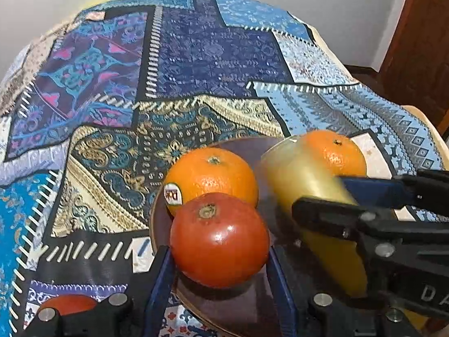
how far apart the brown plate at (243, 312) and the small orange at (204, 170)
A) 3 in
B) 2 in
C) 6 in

A) 3 in

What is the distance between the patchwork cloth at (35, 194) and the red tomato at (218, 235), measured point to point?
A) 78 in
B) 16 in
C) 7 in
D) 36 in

C) 7 in

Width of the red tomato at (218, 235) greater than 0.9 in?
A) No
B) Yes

B) Yes

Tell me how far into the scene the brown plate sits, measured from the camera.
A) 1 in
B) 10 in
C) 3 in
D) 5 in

D) 5 in

